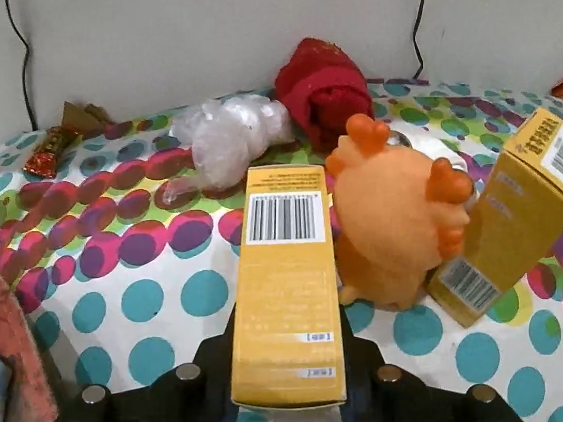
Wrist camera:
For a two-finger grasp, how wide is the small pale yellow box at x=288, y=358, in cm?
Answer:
Approximately 2.9 centimeters.
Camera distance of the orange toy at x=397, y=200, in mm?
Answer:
It's about 92 millimeters away.
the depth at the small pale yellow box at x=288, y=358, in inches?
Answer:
Looks like 3.1 inches.
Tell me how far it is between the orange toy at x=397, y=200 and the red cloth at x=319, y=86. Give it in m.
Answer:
Roughly 0.107 meters.
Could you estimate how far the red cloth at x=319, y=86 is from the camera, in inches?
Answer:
Somewhere near 6.7 inches.
